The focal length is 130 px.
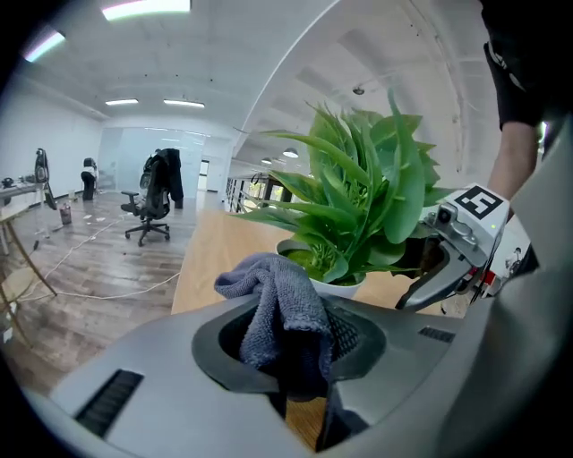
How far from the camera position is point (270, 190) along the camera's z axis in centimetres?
87.5

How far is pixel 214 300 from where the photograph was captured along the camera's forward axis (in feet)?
0.59
